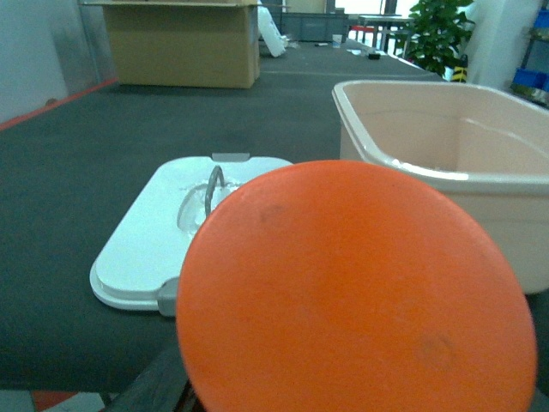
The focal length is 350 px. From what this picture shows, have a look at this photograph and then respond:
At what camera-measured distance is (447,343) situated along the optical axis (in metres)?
0.060

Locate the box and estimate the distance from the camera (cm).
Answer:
(446, 154), 54.5 cm

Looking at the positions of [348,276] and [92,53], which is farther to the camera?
[92,53]

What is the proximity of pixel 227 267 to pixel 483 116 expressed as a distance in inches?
20.95

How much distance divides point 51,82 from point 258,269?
4.017ft

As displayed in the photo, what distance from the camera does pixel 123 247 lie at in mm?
390

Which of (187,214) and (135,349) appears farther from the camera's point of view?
(187,214)

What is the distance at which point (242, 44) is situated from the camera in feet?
3.624

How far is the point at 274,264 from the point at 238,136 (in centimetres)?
73.0

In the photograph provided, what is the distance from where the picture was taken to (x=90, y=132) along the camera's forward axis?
0.771 meters

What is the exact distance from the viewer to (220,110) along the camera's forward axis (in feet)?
3.115

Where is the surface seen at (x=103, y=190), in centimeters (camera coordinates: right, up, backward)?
(-28.0, 3.8, -53.9)

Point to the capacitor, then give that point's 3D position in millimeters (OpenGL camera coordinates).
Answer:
(356, 293), at (14, -15, -65)

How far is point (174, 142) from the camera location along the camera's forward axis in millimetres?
727

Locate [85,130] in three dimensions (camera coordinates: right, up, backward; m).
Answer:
(-0.447, 0.190, -0.782)

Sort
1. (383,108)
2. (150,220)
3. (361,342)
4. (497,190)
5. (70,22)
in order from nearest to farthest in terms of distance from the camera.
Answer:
(361,342)
(497,190)
(150,220)
(383,108)
(70,22)

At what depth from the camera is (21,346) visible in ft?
0.983

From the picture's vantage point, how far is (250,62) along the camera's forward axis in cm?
118.7
